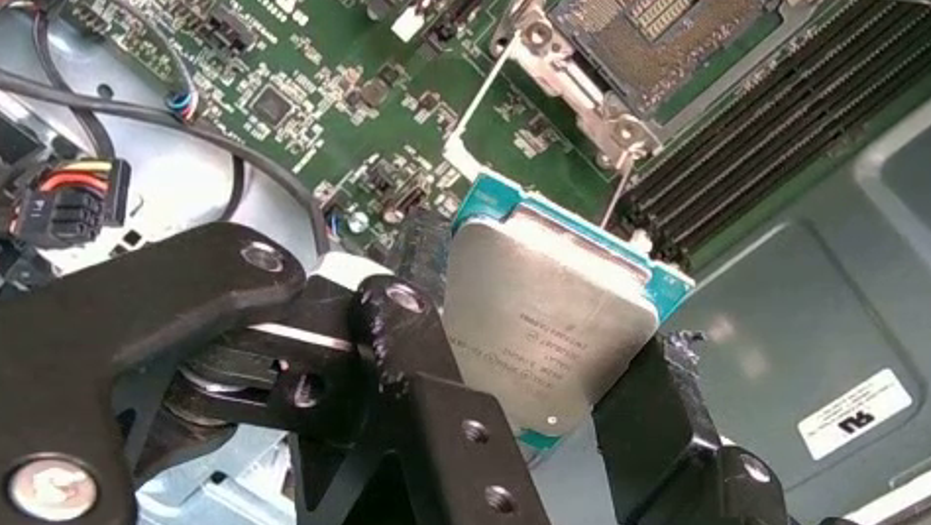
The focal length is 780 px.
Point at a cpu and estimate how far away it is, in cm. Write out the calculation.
Location: (548, 309)
Edges: (452, 226), (622, 373)
Size in the image = √((622 − 452)² + (373 − 226)²) = 225 px
Physical size ≈ 4.3 cm
Depth = focal length × physical size ÷ size in the image = 780 × 4.3 ÷ 225 = 14.9 cm
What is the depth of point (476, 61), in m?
0.271
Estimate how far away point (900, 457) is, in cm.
19.7
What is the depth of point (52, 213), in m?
0.216
